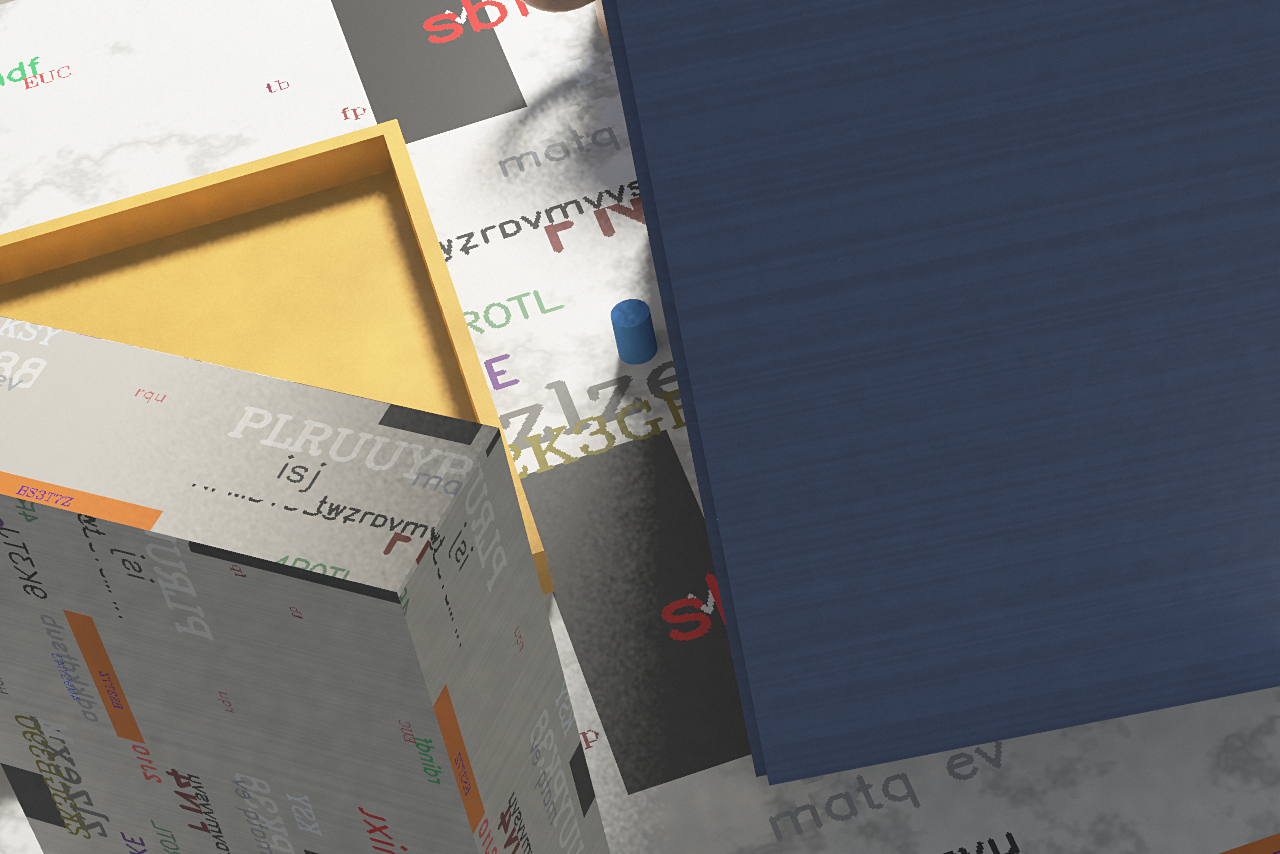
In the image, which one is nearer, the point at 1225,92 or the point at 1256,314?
the point at 1225,92

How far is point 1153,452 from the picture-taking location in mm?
915

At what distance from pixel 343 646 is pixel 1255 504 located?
280 millimetres

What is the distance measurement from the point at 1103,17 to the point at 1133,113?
0.034 m

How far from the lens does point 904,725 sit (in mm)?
990

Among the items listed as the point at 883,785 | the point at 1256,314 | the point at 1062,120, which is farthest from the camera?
the point at 883,785

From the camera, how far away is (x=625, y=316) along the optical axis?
1.126 m

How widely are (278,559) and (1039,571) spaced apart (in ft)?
0.815

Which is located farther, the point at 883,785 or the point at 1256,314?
the point at 883,785

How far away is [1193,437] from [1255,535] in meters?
0.051

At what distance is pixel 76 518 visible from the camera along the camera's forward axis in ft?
2.729

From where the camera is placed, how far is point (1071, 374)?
2.914 feet

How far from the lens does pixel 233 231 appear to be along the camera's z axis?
1210 millimetres

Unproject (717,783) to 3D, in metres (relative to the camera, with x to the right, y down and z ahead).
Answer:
(0.024, 0.111, 1.006)

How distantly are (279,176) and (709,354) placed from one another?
1.260 feet

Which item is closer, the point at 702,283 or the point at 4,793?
the point at 702,283

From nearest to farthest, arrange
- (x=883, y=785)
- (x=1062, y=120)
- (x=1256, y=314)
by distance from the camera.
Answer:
1. (x=1062, y=120)
2. (x=1256, y=314)
3. (x=883, y=785)

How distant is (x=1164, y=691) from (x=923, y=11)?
290mm

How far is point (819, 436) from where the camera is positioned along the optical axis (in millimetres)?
893

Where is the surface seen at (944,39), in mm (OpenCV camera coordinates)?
(75, -96, 797)

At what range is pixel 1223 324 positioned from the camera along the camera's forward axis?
2.893 ft

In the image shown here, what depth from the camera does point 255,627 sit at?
0.835 m

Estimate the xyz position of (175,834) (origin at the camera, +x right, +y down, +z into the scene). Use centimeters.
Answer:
(-13.5, 11.9, 94.1)
